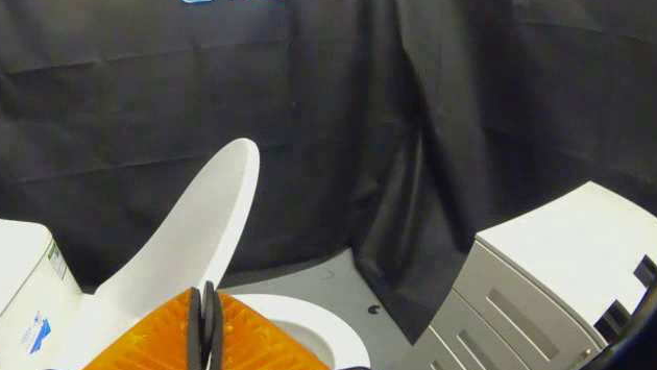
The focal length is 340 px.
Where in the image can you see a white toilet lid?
(201, 220)

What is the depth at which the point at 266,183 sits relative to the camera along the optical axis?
3.847 feet

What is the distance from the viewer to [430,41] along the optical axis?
42.50 inches

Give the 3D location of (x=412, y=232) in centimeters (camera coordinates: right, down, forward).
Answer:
(31.6, 20.1, 122.7)

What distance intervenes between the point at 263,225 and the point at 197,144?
0.418 meters

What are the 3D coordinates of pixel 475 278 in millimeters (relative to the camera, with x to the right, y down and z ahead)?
(244, 169, 492)

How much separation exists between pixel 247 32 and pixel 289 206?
2.340ft

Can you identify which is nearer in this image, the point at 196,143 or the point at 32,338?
the point at 32,338

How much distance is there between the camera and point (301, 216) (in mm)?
1287

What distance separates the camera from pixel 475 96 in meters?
1.021

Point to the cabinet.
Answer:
(503, 335)

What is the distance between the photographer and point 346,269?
1314 mm

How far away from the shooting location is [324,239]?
1.379m

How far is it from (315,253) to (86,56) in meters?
1.185

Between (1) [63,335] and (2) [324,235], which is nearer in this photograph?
(1) [63,335]

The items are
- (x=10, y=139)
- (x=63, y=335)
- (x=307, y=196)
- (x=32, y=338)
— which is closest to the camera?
(x=32, y=338)

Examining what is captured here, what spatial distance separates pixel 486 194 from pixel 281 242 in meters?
0.766

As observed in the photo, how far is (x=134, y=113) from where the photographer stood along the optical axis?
89.3 cm

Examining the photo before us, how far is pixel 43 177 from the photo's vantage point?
794mm

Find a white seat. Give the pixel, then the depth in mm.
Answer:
(311,328), 462 mm
